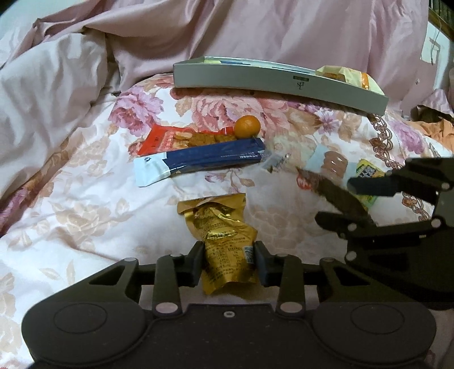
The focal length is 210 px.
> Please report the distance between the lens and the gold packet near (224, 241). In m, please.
About 0.148m
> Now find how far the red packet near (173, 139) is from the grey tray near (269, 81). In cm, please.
About 16.2cm
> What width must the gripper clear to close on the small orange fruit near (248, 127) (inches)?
About 1.4in
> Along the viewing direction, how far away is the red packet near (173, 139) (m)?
About 0.288m
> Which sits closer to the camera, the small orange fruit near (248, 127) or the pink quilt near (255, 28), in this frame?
The small orange fruit
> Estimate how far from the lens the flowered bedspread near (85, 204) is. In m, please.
About 0.193m
